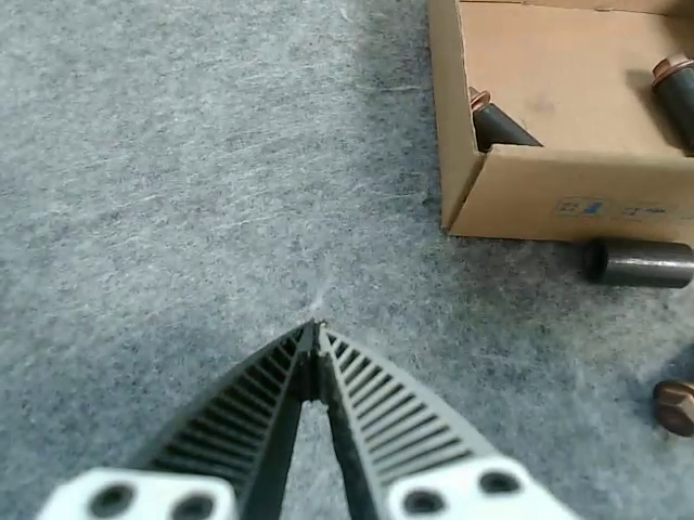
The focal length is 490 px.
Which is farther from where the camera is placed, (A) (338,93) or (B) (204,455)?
(A) (338,93)

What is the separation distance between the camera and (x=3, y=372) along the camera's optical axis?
17.2cm

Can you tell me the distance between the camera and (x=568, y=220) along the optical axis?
184mm

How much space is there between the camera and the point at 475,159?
0.157 m

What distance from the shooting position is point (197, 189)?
20.7cm

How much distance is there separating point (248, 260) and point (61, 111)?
0.118m

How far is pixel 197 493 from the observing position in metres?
0.073

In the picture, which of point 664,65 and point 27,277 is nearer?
point 27,277

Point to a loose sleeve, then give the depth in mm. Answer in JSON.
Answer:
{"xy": [637, 263], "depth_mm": 181}

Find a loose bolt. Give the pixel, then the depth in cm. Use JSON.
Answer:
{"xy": [675, 407], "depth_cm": 16.3}

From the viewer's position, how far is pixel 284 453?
102mm

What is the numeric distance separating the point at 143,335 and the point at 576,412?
0.156 m

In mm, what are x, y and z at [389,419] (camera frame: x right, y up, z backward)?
(8, -31, -93)

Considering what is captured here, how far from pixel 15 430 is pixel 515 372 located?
0.566 feet

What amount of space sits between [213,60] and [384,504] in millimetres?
225

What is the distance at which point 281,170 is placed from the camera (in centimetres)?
21.2

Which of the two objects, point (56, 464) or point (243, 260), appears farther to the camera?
point (243, 260)

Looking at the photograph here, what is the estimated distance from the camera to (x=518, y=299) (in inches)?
7.43

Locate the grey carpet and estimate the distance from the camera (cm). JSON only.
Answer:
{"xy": [163, 163], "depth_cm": 21.2}

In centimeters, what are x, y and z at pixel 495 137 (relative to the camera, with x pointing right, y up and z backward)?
(6.2, 5.1, -20.3)
